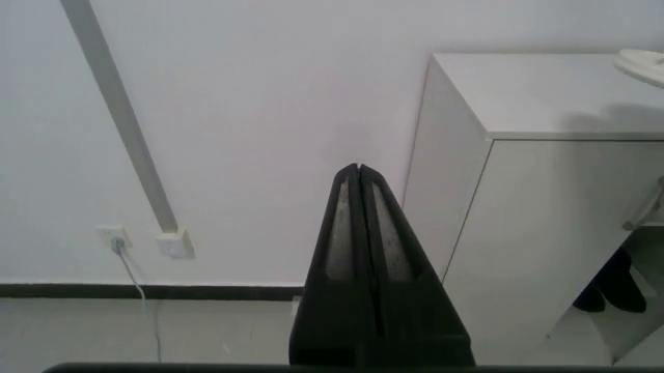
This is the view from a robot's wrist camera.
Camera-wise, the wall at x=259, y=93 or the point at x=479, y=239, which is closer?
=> The point at x=479, y=239 is nearer the lens.
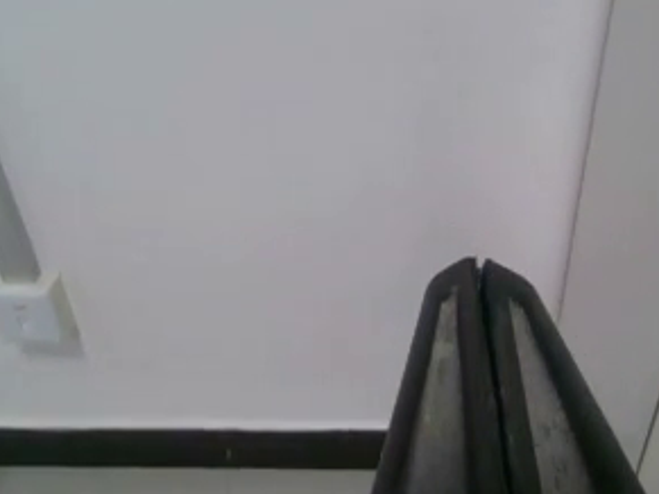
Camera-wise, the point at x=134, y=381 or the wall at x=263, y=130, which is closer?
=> The wall at x=263, y=130 is nearer the lens.
